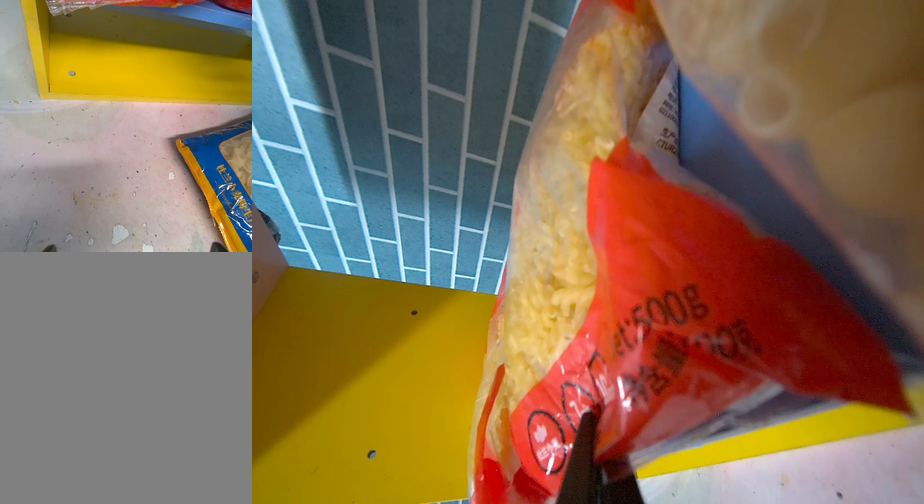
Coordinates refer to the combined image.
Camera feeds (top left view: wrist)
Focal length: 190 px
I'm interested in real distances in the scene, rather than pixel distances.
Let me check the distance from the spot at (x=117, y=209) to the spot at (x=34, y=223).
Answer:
0.089 meters
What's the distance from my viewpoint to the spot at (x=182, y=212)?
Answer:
0.236 meters
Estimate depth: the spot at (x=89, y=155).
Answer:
0.246 meters
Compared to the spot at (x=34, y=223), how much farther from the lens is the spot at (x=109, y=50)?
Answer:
0.141 meters
